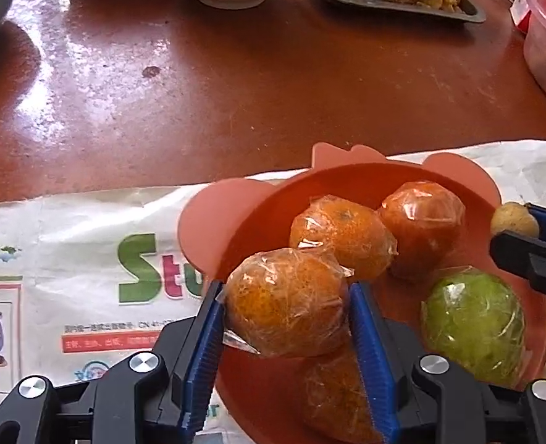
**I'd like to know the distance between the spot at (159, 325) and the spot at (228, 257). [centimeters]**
Looks like 4 cm.

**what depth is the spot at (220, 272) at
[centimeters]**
The spot at (220, 272) sits about 14 cm away.

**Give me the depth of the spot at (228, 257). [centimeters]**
Close to 14 cm.

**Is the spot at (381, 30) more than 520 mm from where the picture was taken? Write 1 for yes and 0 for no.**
0

